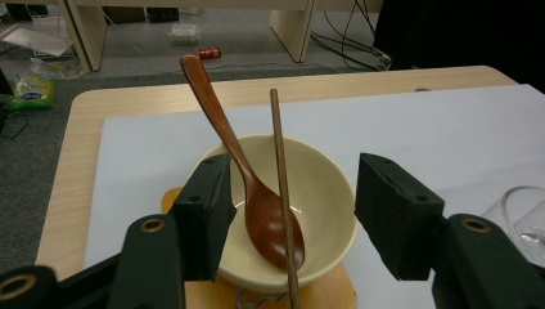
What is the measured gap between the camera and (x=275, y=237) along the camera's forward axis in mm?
206

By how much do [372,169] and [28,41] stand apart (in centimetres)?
197.5

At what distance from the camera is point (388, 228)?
0.265 feet

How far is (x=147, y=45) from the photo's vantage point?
5.667ft

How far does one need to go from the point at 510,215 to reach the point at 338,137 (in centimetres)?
18.1

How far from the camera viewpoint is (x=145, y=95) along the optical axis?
1.266 ft

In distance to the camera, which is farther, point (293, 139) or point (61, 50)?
point (61, 50)

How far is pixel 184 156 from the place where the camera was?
0.295 metres

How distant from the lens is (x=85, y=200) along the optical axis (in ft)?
0.878

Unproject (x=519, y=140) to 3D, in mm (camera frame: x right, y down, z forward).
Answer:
(356, -20, 396)

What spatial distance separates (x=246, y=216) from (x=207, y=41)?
1895 millimetres

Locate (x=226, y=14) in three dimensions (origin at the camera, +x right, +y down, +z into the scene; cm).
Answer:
(-35.9, -112.0, 221.9)

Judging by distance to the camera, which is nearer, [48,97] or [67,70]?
[48,97]

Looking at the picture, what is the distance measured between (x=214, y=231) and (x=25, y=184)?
1236 mm

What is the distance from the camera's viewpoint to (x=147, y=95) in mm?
386

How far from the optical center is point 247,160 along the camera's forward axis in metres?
0.236

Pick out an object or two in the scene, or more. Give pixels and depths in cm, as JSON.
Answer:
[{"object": "bowl", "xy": [321, 204], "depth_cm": 23.2}]

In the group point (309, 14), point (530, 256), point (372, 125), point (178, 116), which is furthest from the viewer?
point (309, 14)
